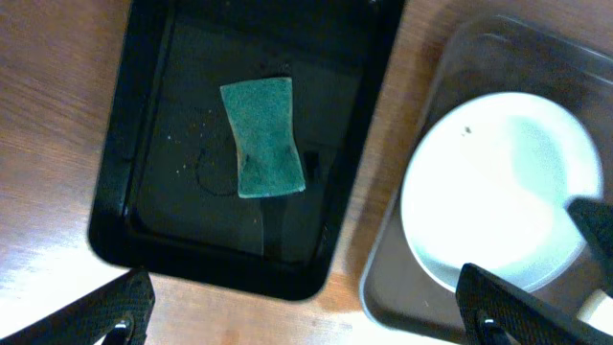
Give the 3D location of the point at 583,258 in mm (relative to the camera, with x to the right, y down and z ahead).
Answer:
(285, 88, 317)

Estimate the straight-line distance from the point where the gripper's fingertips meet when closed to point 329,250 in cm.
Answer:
17.2

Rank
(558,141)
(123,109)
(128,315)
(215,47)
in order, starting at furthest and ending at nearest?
(558,141) → (215,47) → (123,109) → (128,315)

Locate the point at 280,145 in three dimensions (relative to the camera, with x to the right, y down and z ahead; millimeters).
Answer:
(-21, -22, 247)

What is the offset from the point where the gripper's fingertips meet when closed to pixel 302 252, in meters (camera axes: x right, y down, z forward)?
(-0.004, 0.040, 0.194)

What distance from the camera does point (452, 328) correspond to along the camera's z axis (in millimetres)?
315

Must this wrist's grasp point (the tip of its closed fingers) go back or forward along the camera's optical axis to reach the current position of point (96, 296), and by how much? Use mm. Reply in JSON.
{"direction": "back", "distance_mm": 21}

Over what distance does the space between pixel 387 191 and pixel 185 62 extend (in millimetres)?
210

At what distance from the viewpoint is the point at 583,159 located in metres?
0.28

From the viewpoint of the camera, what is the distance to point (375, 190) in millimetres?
289

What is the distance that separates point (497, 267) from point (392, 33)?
0.808 feet

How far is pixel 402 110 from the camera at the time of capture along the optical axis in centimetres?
28.1

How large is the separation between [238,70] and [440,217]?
0.23 metres

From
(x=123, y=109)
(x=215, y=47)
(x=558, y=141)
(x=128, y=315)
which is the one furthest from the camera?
(x=558, y=141)

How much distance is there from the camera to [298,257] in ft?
0.95

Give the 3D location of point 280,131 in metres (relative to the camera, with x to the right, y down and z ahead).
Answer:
(-0.021, -0.032, 0.245)

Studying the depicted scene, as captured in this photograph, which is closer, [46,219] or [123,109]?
[123,109]

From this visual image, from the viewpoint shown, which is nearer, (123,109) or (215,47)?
(123,109)

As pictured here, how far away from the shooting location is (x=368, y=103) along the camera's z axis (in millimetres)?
255

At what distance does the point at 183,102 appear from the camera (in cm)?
26.2

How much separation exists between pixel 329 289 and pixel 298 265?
0.04m

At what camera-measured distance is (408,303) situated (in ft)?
1.00

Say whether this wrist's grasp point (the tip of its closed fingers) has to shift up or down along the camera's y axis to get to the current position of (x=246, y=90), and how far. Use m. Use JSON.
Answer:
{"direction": "up", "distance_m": 0.096}

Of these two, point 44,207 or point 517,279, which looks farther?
point 517,279

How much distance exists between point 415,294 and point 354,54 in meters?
0.24

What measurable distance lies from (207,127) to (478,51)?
25.1cm

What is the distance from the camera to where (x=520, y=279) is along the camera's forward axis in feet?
0.98
